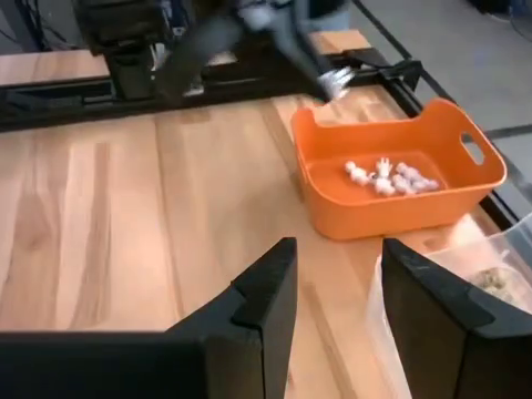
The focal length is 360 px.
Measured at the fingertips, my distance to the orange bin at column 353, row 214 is 217 mm.
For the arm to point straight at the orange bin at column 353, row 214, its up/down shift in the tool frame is 72 mm down.
